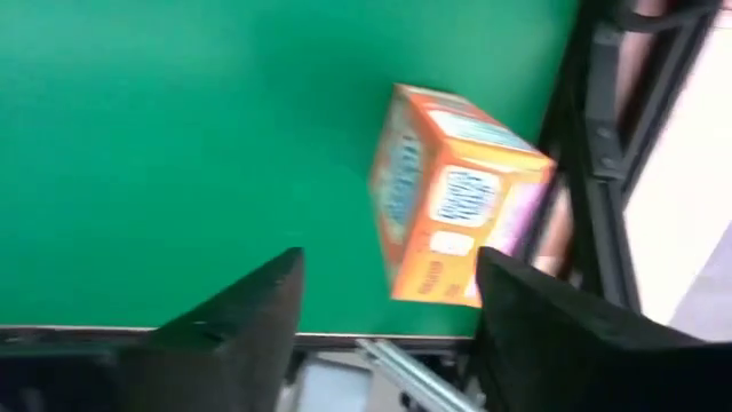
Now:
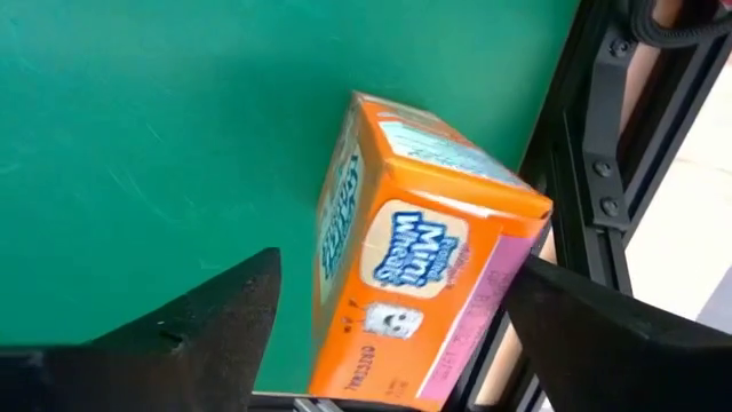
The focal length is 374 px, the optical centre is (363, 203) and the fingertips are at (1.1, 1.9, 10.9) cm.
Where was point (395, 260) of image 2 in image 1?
[452, 203]
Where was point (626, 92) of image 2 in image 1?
[620, 67]
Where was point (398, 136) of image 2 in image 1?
[446, 122]
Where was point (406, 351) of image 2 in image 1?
[460, 263]
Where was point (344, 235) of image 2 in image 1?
[408, 192]
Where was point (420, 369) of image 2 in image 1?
[467, 276]
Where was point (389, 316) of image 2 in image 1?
[449, 240]
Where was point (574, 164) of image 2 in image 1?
[579, 128]
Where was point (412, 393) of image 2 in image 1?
[462, 293]
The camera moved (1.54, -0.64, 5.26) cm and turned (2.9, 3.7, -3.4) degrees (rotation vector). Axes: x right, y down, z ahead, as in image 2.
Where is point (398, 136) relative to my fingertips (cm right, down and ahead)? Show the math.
In image 1: (446, 122)
Lens distortion: small
With the camera's turn undone = (446, 122) rotated by (-2.9, -3.7, 3.4) degrees = (424, 147)
Disparity in x = 424 - 398 = 26 px
Pixels from centre = 424 - 363 = 61 px
Depth = (focal length × move right - pixels from centre × move ahead) / disparity = (374 × 1.54 - 61 × 5.26) / 26 = (575.96 - 320.86) / 26 = 255.1 / 26 = 9.8 cm
Right of the camera = (x - centre x) × depth / focal length = (398 - 363) × 9.8 / 374 = 0.9 cm
Down from the camera = (y - centre y) × depth / focal length = (136 - 203) × 9.8 / 374 = -1.8 cm
From the fingertips = (right, down, depth) - fingertips = (0.9, -1.8, 9.8) - (1.1, 1.9, 10.9) = (-0.2, -3.7, -1.1) cm
Between the fingers? no
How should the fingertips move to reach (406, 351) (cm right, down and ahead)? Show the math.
In image 1: (460, 263)
Lens distortion: small
With the camera's turn undone = (460, 263) rotated by (-2.9, -3.7, 3.4) degrees = (431, 287)
Disparity in y = 287 - 351 = -64 px
Pixels from centre = 287 - 203 = 84 px
Depth = (focal length × move down - pixels from centre × move ahead) / disparity = (374 × (-0.64) - 84 × 5.26) / (-64) = (-239.36 - 441.84) / (-64) = -681.2 / (-64) = 10.6 cm
Right of the camera = (x - centre x) × depth / focal length = (406 - 363) × 10.6 / 374 = 1.2 cm
Down from the camera = (y - centre y) × depth / focal length = (351 - 203) × 10.6 / 374 = 4.2 cm
From the fingertips = (right, down, depth) - fingertips = (1.2, 4.2, 10.6) - (1.1, 1.9, 10.9) = (0.1, 2.3, -0.3) cm
Between the fingers? no
